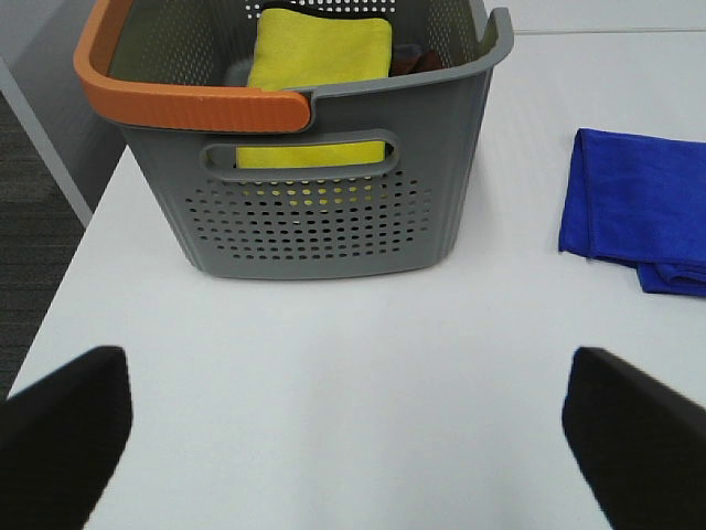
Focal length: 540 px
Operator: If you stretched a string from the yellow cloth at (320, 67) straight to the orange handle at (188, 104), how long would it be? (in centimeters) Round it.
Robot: About 25 cm.
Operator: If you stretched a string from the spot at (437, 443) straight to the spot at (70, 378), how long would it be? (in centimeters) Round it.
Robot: About 28 cm.
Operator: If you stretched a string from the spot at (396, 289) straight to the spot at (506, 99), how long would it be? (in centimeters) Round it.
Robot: About 25 cm.
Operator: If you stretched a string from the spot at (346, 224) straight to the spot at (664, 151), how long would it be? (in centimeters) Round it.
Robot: About 30 cm.
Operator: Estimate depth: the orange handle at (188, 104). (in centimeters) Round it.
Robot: Roughly 28 cm.
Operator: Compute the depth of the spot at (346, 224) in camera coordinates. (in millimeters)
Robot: I'd say 362 mm.
